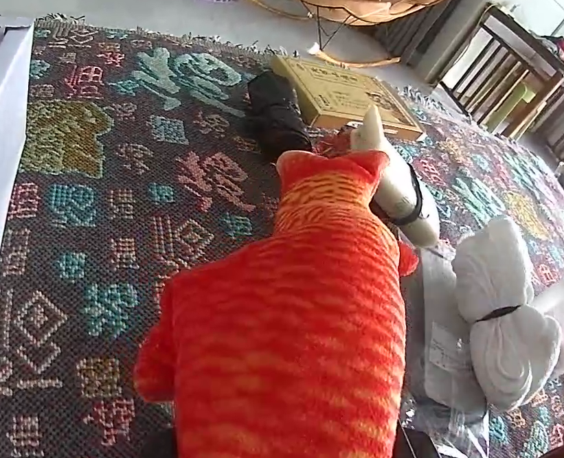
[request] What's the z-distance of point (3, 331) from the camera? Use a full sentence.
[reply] The camera is separated from point (3, 331) by 7.6 in.
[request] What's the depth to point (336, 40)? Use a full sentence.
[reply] Point (336, 40) sits 88.7 in from the camera.
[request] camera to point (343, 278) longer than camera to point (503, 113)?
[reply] No
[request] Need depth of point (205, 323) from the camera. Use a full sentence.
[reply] From where the picture was taken, point (205, 323) is about 3.7 in away.
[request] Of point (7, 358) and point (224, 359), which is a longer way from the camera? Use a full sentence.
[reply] From the camera's viewpoint, the farther of point (7, 358) and point (224, 359) is point (7, 358).
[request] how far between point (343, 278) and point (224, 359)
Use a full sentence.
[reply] Measured point to point, point (343, 278) and point (224, 359) are 1.3 in apart.
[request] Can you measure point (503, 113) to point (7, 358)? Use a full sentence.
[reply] The distance from point (503, 113) to point (7, 358) is 98.3 in.
